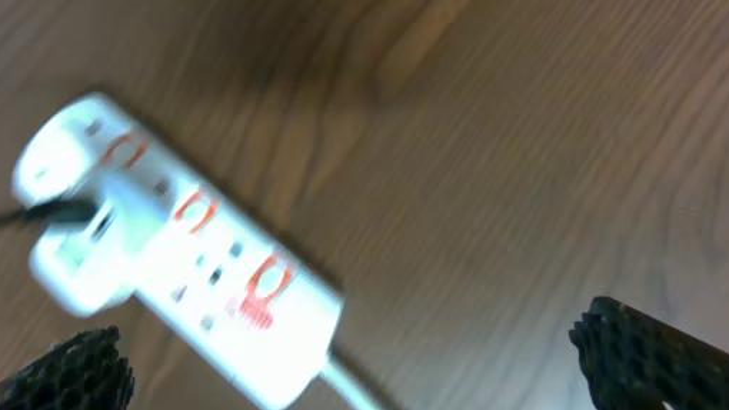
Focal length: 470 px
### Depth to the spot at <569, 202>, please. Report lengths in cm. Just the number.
24.7

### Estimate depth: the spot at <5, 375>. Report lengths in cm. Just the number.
28.0

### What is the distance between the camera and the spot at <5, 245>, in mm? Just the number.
281

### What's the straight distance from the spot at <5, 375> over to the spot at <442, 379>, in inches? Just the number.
10.6

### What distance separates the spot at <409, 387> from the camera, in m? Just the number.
0.254

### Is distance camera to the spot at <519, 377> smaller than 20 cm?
No

